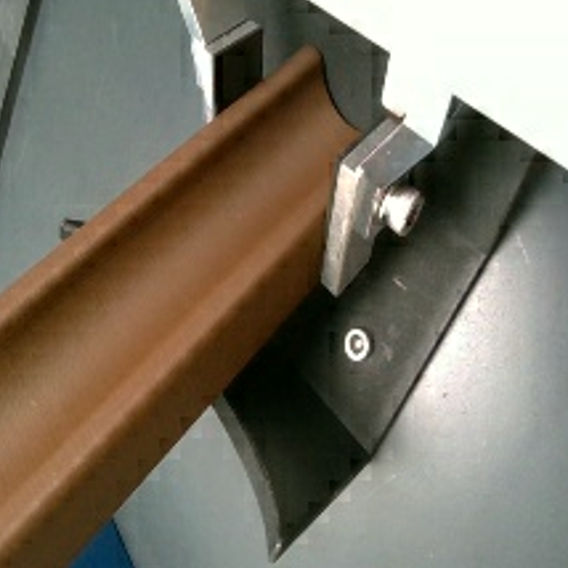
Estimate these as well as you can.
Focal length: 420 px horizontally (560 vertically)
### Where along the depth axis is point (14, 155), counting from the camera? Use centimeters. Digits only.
31.5

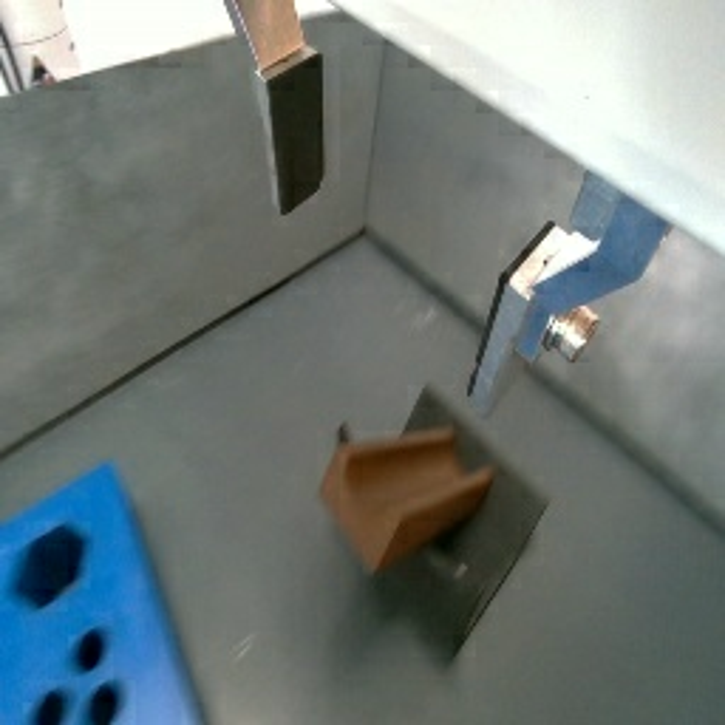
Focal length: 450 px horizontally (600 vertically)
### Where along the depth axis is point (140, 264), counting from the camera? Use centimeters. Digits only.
42.7

